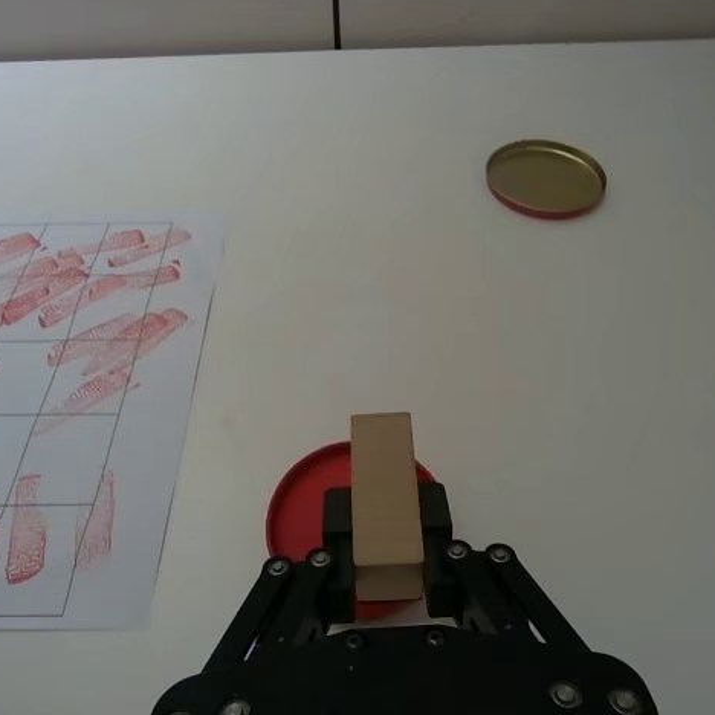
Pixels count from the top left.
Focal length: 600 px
A gripper closing on the stamp @ (384,477) needs an opening of about 2 cm.
From where the picture was taken, the stamp @ (384,477) is about 16 cm away.
Taking its longest dimension, the stamp @ (384,477) measures about 5 cm.
